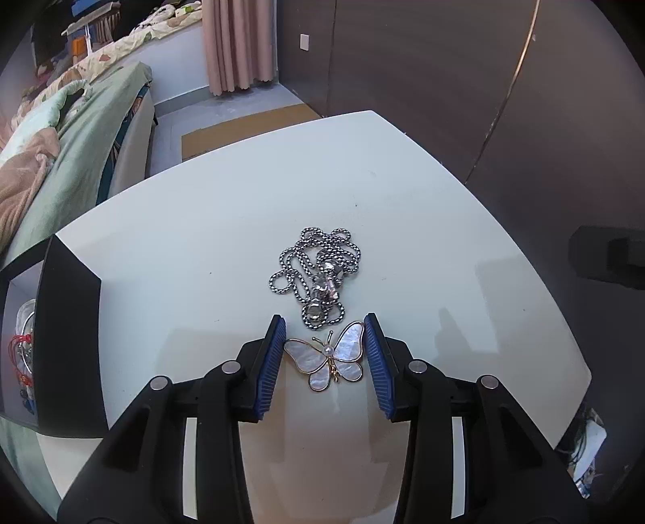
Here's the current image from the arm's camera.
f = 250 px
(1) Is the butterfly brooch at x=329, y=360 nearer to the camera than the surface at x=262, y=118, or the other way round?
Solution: the butterfly brooch at x=329, y=360
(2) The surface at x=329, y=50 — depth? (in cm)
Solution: 77.0 centimetres
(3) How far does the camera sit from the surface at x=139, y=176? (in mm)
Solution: 638 millimetres
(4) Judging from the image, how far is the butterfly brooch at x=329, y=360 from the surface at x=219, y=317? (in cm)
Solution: 6.5 centimetres
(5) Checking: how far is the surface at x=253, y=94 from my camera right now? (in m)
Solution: 1.261 metres
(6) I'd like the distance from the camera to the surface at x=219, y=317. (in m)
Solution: 0.128 metres
